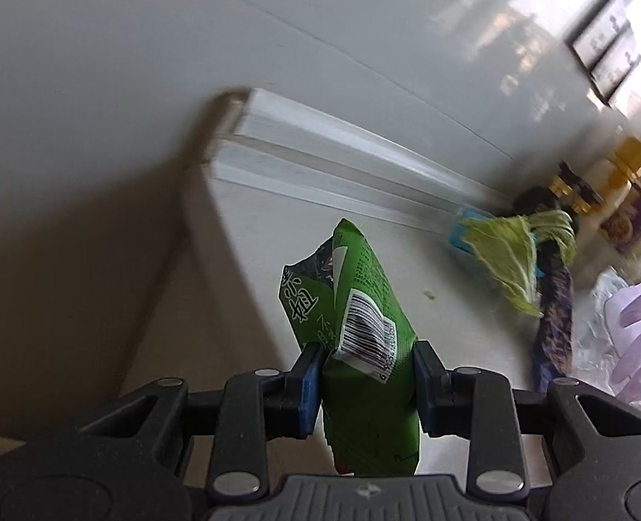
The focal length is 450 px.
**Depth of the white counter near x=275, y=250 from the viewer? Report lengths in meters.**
Close to 0.251 m.

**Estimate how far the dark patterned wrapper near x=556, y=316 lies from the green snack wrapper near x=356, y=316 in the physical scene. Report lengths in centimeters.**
Roughly 30.0 cm.

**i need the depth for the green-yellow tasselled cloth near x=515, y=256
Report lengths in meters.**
Depth: 0.350 m.

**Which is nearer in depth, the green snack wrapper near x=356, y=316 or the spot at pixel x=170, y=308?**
The green snack wrapper near x=356, y=316 is the nearer one.

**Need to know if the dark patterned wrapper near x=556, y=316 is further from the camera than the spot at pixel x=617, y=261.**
no

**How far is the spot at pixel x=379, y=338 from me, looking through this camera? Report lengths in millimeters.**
Its depth is about 122 mm.

